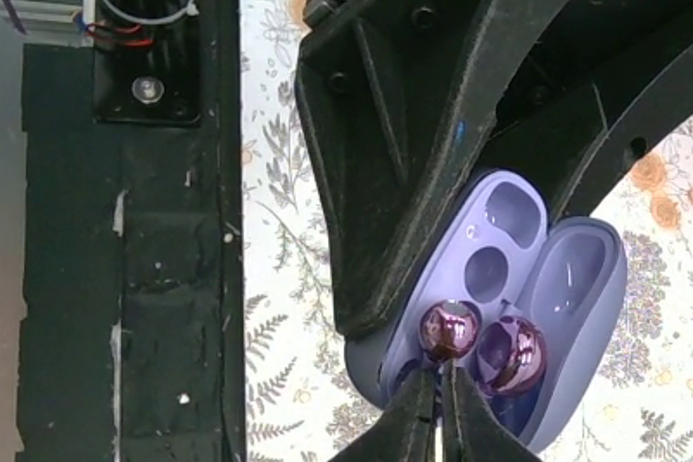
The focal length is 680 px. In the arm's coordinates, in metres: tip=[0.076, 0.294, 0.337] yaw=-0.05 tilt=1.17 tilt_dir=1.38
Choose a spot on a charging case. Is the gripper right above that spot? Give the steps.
Charging case: pixel (500, 260)
Spot straight below the gripper: (438, 380)
Offset right in the picture: about 0.015 m
Offset up in the picture: about 0.029 m
Picture right, in the arm's axes = (cos(yaw), sin(yaw)) = (cos(-0.05), sin(-0.05)) = (0.999, -0.050)
Picture up, in the arm's axes = (-sin(yaw), cos(yaw)) = (0.050, 0.999)
Move = offset right * picture right + offset up * picture up = 0.015 * (0.999, -0.050) + 0.029 * (0.050, 0.999) = (0.016, 0.028) m
Goal = tip + move = (0.076, 0.294) + (0.016, 0.028) = (0.092, 0.322) m
Length of the move = sqrt(0.016^2 + 0.028^2) = 0.032 m
Lined up (within 0.02 m)? 0.032 >= 0.02, so no
